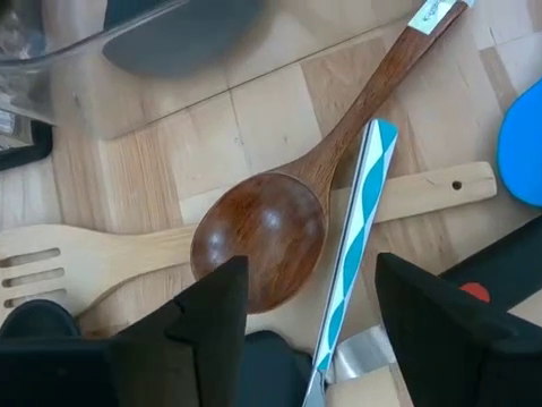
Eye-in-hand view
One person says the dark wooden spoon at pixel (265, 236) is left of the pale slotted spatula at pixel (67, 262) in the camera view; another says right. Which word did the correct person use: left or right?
Right.

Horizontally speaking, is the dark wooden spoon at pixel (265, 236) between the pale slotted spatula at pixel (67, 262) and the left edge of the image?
No.

